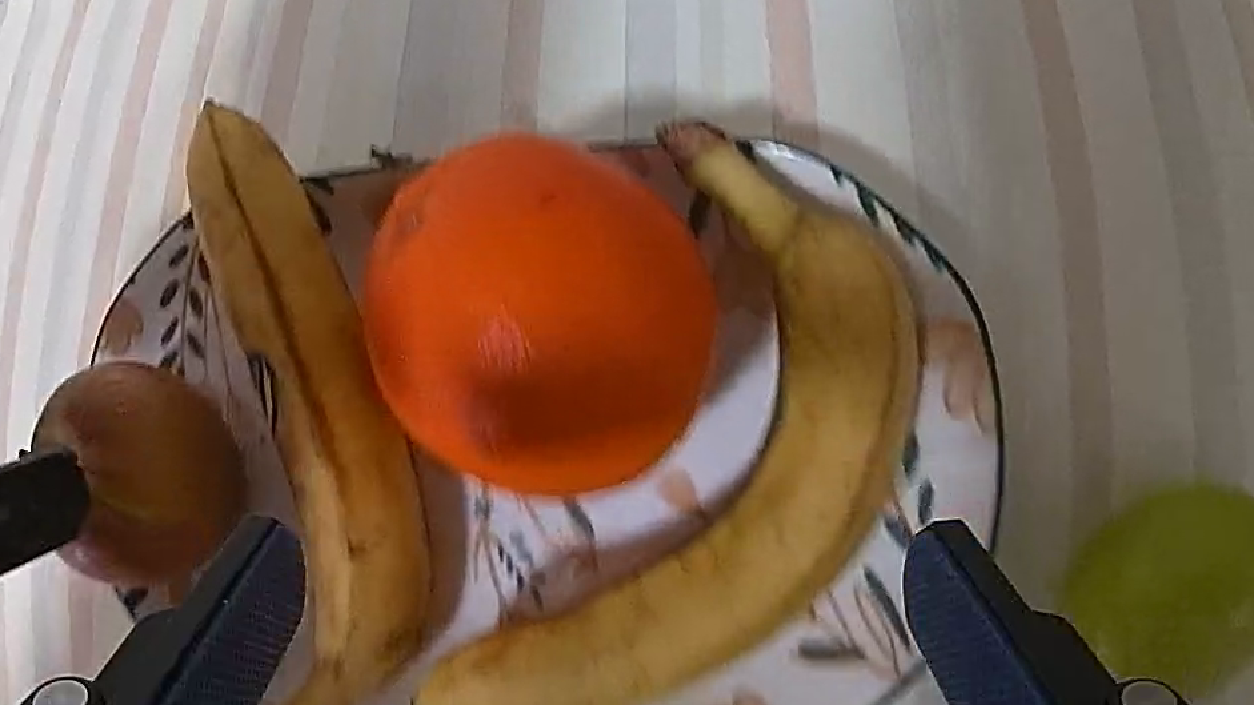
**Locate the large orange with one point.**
537,312

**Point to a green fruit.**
1174,585

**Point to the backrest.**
no backrest in this image

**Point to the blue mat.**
blue mat not visible

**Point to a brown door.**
no brown door in view

